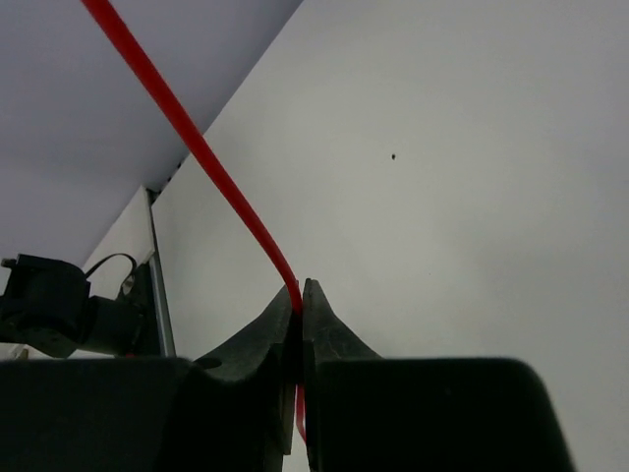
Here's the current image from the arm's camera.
### Which is further into the scene, point (546, 174) or point (331, 176)?
point (331, 176)

### How far into the scene is point (346, 143), counting from the camera in mm?
About 344 mm.

### Figure out whether point (200, 220) or point (435, 350) is nearer the camera.
Should be point (435, 350).

